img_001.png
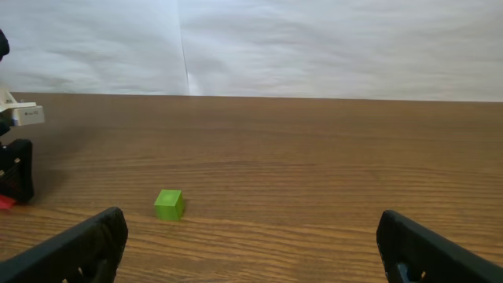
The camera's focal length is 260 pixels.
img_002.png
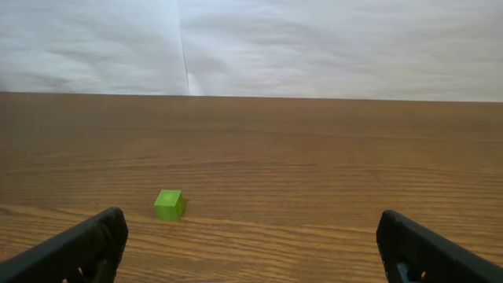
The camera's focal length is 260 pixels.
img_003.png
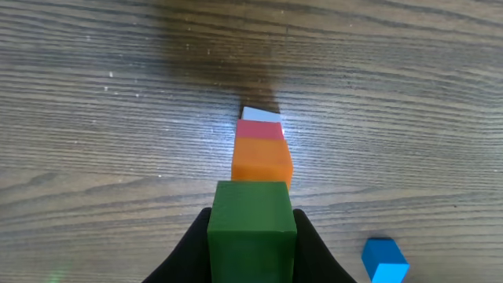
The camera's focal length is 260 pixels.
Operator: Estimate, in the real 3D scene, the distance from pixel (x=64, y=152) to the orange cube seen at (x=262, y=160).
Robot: 16.4cm
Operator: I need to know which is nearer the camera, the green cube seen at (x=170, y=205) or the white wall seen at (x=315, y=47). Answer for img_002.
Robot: the green cube
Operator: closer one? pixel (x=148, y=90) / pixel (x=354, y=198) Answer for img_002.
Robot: pixel (x=354, y=198)
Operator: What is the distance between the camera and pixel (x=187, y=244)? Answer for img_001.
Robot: 28.8cm
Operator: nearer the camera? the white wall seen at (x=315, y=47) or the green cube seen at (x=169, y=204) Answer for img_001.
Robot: the green cube
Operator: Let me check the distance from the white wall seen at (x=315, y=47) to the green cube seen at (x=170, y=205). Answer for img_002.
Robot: 44.5cm
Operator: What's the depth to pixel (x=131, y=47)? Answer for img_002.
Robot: 60.2cm
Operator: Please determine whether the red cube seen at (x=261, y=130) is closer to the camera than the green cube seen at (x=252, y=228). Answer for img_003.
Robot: no
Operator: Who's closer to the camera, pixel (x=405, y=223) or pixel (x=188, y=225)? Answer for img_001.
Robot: pixel (x=405, y=223)
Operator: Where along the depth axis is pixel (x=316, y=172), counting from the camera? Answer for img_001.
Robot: 38.9cm
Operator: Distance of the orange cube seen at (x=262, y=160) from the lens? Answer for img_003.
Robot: 11.0cm
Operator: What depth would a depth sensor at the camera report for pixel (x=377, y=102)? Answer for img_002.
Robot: 59.1cm
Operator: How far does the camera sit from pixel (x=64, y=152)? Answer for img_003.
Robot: 19.0cm
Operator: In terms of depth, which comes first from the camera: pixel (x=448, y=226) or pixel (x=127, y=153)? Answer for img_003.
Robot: pixel (x=127, y=153)
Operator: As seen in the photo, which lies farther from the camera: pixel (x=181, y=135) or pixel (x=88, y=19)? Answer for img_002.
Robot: pixel (x=88, y=19)
